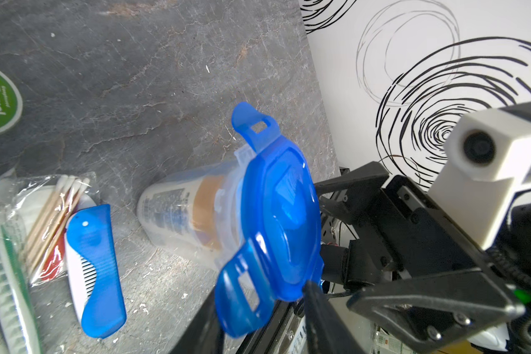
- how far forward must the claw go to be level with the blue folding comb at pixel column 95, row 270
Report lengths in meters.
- 0.050 m
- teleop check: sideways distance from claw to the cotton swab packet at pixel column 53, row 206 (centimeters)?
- Left: 15.1 cm
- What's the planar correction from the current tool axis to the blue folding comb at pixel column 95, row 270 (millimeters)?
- Left: 131 mm, then down: 51 mm
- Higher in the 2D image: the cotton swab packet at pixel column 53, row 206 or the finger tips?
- The cotton swab packet at pixel column 53, row 206
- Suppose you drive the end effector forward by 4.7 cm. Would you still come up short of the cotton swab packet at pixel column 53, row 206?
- Yes
